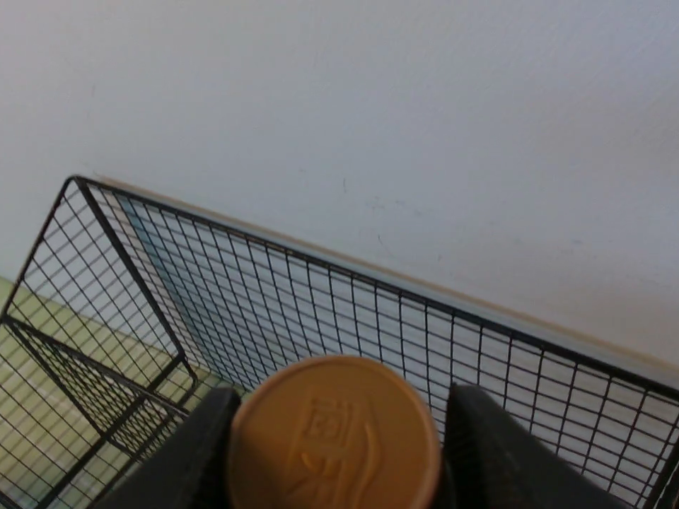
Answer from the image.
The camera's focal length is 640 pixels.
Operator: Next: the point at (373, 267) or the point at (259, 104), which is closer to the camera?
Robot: point at (259, 104)
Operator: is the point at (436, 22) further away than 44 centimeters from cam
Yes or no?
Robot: no
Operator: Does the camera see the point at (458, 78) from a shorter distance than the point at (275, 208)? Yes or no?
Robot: yes
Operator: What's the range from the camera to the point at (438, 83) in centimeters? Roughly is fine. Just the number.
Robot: 23
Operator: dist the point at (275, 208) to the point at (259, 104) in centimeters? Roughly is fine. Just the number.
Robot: 7
